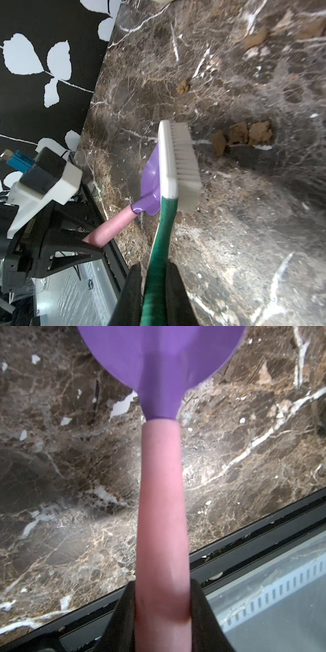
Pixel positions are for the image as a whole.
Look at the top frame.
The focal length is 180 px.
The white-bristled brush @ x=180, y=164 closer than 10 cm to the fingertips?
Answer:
Yes
